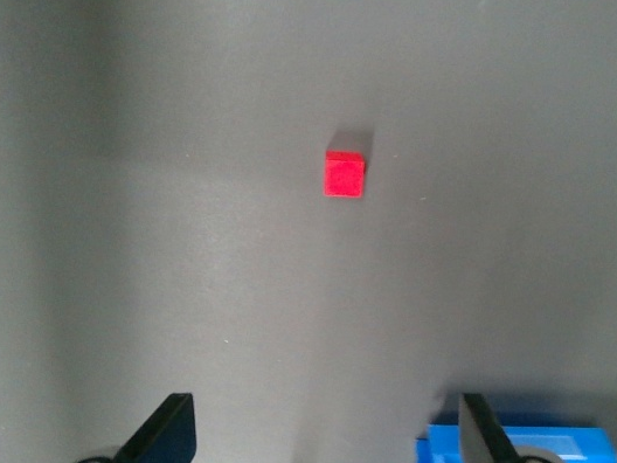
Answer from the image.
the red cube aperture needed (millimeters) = 36
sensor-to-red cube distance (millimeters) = 419
